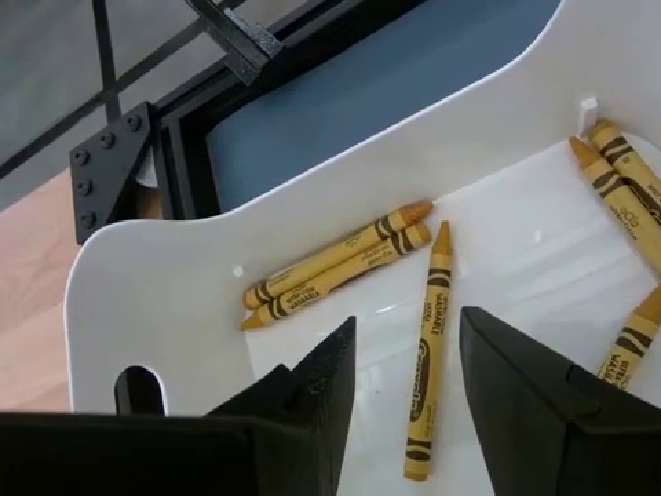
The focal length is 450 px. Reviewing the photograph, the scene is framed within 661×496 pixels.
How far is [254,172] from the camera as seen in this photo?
8.96 inches

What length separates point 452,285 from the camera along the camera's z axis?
168mm

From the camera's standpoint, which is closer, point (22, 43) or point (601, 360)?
point (601, 360)

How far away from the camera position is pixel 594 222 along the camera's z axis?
149 millimetres

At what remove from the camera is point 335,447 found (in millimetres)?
74

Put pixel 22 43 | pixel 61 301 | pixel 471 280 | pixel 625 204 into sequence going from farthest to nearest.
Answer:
pixel 22 43, pixel 61 301, pixel 471 280, pixel 625 204

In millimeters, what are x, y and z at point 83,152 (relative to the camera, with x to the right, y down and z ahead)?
(-139, -54, 259)

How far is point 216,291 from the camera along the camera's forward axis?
18.6cm

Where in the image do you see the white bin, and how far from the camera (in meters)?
(160,276), 0.162 meters

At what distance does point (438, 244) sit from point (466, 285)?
0.019 metres

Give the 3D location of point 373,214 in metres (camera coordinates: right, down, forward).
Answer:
(0.017, -0.013, 0.176)

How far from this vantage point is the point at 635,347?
13.1 cm

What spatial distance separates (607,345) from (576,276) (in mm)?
25

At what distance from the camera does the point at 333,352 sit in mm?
78

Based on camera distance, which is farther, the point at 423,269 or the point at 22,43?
the point at 22,43

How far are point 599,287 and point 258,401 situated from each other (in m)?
0.131

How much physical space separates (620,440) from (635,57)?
0.377 ft

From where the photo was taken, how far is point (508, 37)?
18.3cm
